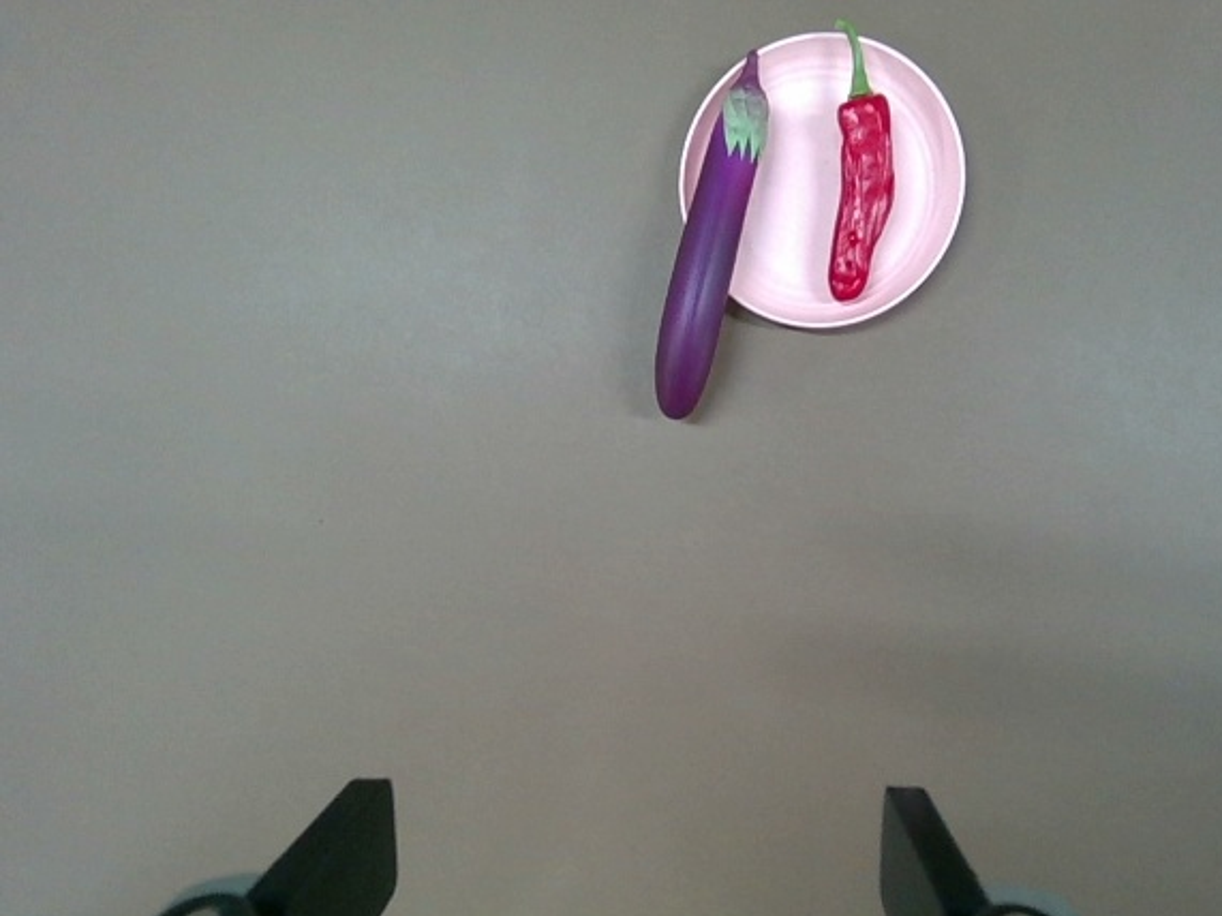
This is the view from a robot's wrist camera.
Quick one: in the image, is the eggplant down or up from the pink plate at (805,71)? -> down
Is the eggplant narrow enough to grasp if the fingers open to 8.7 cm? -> yes
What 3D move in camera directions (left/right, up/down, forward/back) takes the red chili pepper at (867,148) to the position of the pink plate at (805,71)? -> left: 3.9 cm, up: 6.5 cm and forward: 2.3 cm
